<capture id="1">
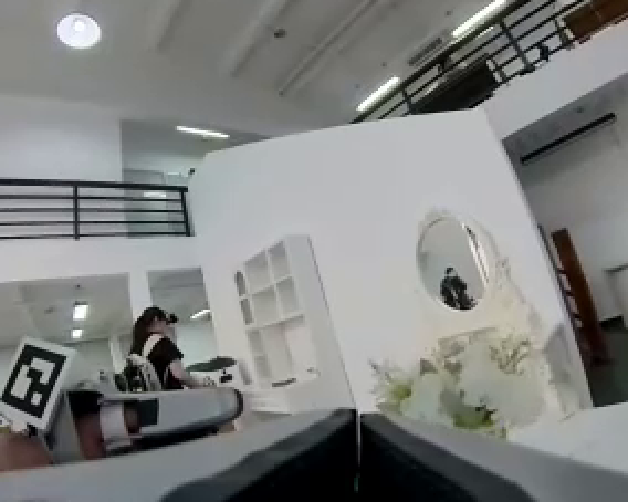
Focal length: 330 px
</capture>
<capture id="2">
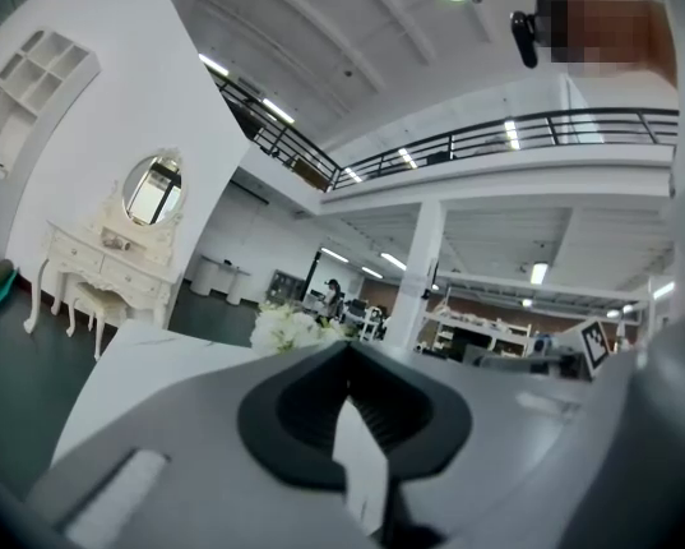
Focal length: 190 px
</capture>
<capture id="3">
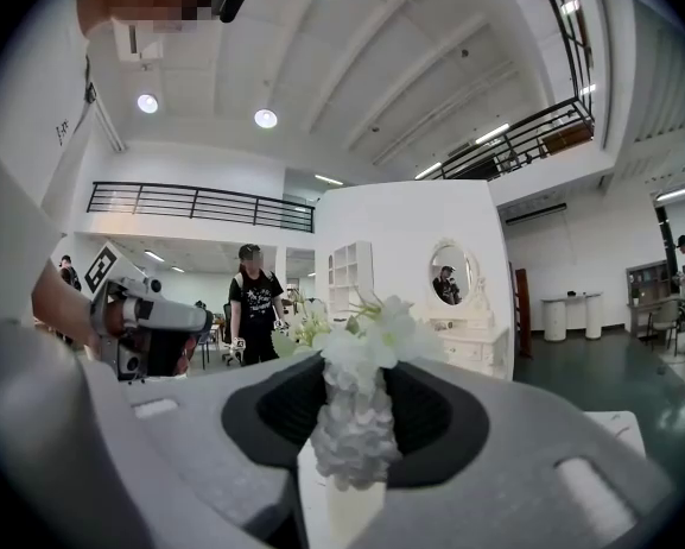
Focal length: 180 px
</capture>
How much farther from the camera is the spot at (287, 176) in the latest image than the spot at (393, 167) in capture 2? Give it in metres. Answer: 1.76
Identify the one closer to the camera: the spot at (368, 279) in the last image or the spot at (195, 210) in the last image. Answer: spot at (368, 279) in the last image
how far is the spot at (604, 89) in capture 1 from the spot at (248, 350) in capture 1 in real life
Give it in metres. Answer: 4.45
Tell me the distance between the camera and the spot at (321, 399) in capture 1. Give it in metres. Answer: 2.45
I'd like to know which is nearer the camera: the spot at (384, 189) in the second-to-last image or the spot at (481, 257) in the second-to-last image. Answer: spot at (384, 189) in the second-to-last image
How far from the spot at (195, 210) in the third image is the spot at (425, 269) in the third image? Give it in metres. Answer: 4.80
